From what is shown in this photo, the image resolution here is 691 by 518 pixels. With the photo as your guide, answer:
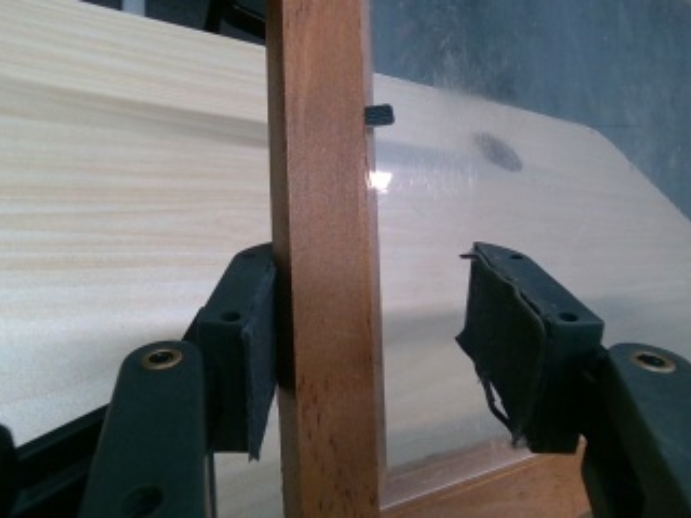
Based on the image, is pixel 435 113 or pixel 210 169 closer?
pixel 435 113

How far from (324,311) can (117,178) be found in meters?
0.151

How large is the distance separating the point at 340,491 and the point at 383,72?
0.087 m

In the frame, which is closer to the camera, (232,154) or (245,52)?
(232,154)

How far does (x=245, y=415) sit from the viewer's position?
73 millimetres

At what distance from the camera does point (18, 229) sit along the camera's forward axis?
16.4 cm

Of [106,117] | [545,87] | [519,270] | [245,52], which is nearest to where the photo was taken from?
[519,270]

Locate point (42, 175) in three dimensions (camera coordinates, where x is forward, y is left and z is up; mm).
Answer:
(183, 120, 33)

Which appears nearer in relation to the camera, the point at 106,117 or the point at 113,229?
the point at 113,229

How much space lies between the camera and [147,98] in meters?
0.242

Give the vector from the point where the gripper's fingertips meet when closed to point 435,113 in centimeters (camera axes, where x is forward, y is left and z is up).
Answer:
(0.5, -1.5, 4.4)

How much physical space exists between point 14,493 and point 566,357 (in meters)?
0.078

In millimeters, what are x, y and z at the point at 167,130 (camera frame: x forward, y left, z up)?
(232, 89, 64)

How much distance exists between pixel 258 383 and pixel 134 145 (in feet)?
0.585

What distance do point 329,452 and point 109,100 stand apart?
215 millimetres

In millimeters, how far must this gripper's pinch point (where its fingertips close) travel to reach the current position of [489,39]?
83

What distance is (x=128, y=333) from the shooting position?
6.16 inches

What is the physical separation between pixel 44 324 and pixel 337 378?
0.111m

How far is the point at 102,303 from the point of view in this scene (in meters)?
0.160

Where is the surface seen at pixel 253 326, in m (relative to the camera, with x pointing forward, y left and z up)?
(0.073, 0.014, -0.011)

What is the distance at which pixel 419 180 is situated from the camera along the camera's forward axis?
0.368 feet

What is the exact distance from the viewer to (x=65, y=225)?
0.566 feet

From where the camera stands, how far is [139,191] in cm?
19.9

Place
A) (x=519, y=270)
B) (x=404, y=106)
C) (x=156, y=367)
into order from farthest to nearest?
(x=404, y=106) > (x=519, y=270) > (x=156, y=367)

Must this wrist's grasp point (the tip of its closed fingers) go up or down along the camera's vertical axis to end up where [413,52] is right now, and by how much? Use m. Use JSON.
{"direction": "up", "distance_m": 0.058}

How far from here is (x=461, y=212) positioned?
0.397 feet

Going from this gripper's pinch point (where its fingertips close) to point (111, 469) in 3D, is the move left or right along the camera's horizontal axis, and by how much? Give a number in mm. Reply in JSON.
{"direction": "left", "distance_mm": 33}
